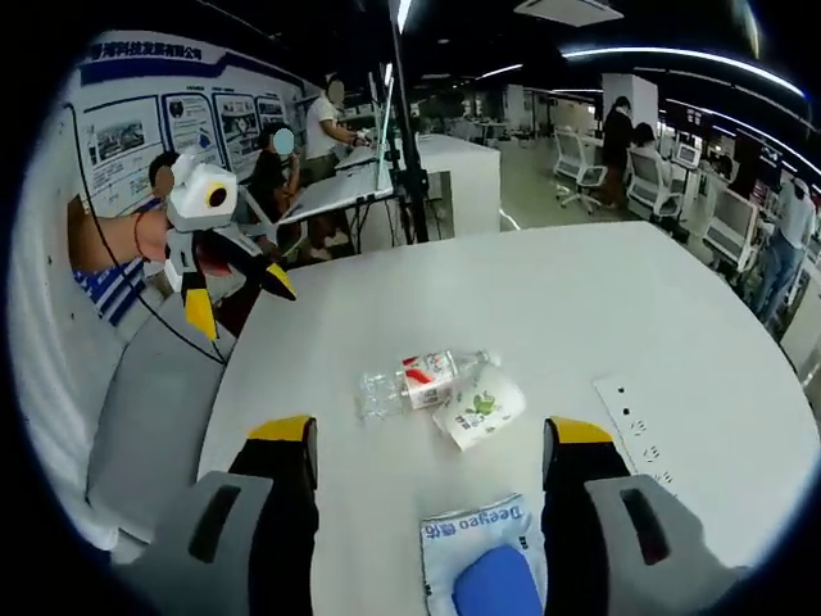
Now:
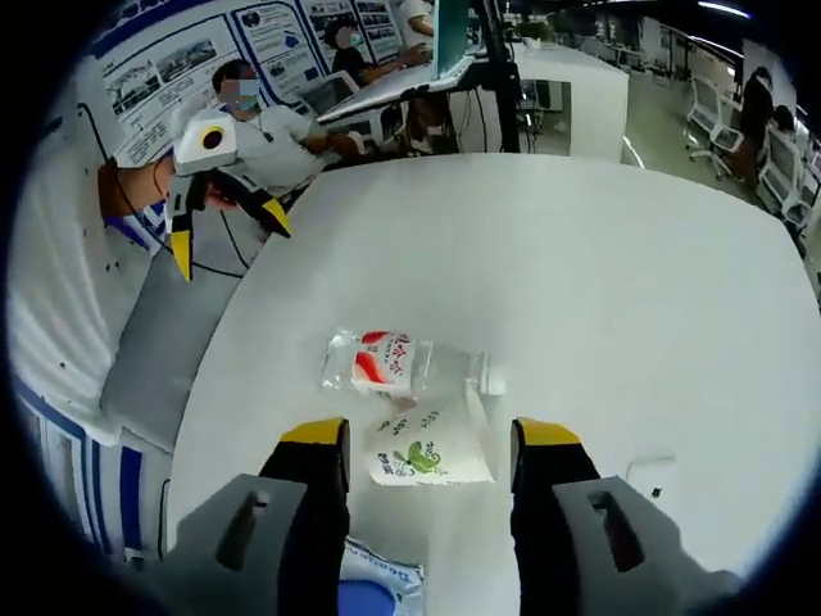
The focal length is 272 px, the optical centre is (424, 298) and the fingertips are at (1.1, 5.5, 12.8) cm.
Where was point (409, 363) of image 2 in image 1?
[445, 364]
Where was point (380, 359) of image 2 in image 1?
[424, 369]
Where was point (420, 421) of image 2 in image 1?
[471, 385]
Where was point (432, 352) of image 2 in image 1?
[453, 356]
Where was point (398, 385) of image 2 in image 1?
[442, 380]
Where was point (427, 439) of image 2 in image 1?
[482, 390]
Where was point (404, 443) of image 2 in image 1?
[469, 401]
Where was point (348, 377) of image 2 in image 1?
[399, 394]
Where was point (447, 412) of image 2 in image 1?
[484, 372]
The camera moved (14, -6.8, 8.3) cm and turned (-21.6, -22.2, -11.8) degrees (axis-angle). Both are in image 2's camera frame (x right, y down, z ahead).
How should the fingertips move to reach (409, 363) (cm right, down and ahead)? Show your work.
Match in image 1: (445, 364)
Lens distortion: small
Without the rotation = (445, 364) rotated by (21.6, 22.2, 11.8) degrees = (554, 276)
Shift in x = 554 - 409 = 145 px
Pixels from centre = 554 - 424 = 130 px
Depth = (focal length · move right - pixels from centre · move ahead) / shift = (272 · 14 - 130 · 8.3) / 145 = (3808 - 1079) / 145 = 2729 / 145 = 18.8 cm
Right of the camera = (x - centre x) · depth / focal length = (409 - 424) · 18.8 / 272 = -1.0 cm
Down from the camera = (y - centre y) · depth / focal length = (363 - 298) · 18.8 / 272 = 4.5 cm
From the fingertips = (right, down, depth) - fingertips = (-1.0, 4.5, 18.8) - (1.1, 5.5, 12.8) = (-2.1, -1.0, 6.0) cm
Would the fingertips close on that exact spot? no
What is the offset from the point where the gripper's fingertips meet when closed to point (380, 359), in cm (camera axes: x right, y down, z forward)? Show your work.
Match in image 1: (424, 369)
Lens distortion: small
Without the rotation = (424, 369) rotated by (21.6, 22.2, 11.8) degrees = (529, 275)
Shift in x = 529 - 380 = 149 px
Pixels from centre = 529 - 424 = 105 px
Depth = (focal length · move right - pixels from centre · move ahead) / shift = (272 · 14 - 105 · 8.3) / 149 = (3808 - 871.5) / 149 = 2936.5 / 149 = 19.7 cm
Right of the camera ≈ -3.3 cm
Down from the camera ≈ 4.6 cm
From the fingertips = (right, down, depth) - fingertips = (-3.3, 4.6, 19.7) - (1.1, 5.5, 12.8) = (-4.4, -0.9, 6.9) cm
Would the fingertips close on that exact spot? no
